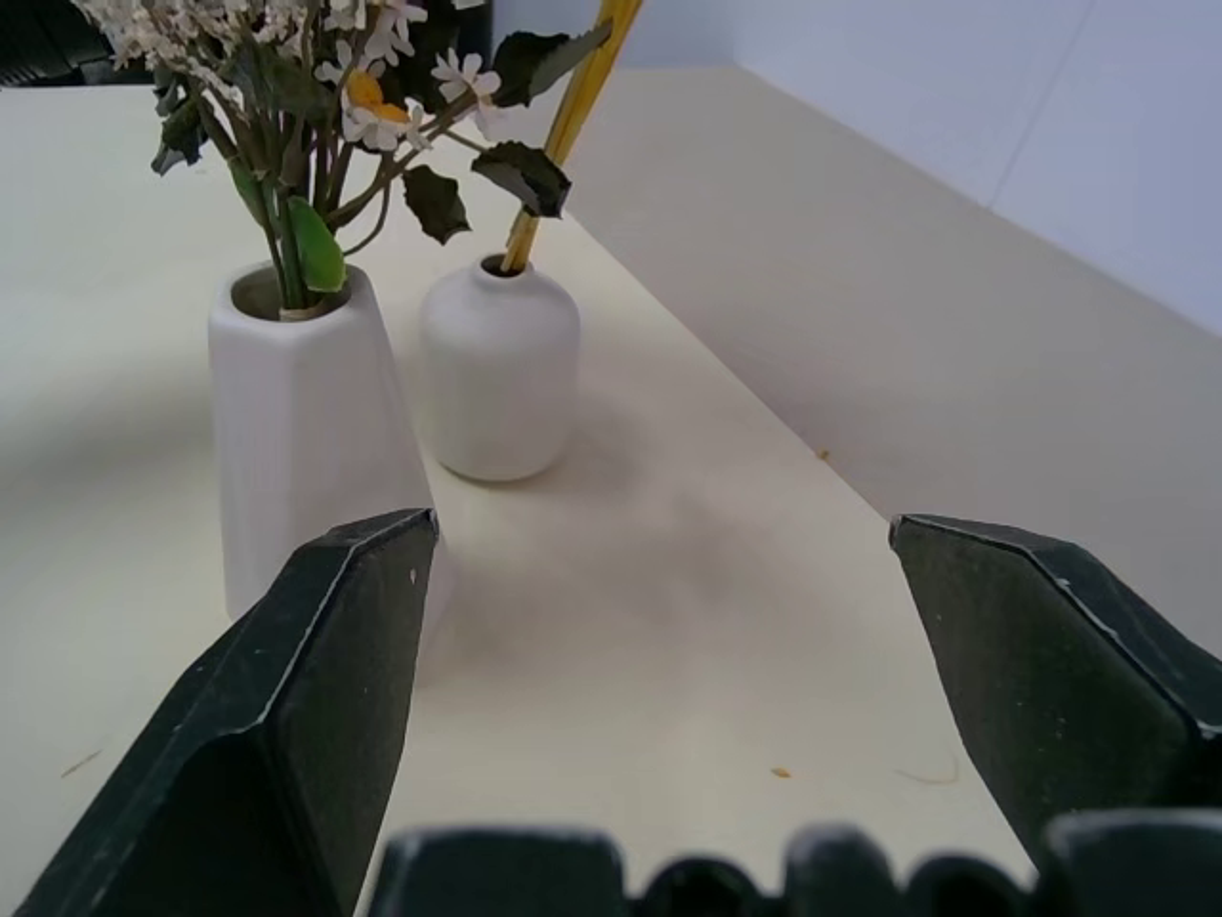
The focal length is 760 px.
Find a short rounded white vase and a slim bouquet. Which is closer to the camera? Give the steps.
Short rounded white vase: pixel (499, 335), depth ≈ 30.6 cm
Slim bouquet: pixel (298, 86), depth ≈ 16.5 cm
Depths: 16.5 < 30.6
Closer to the camera: slim bouquet
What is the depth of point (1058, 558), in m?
0.074
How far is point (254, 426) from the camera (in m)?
0.204
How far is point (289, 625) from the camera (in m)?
0.066
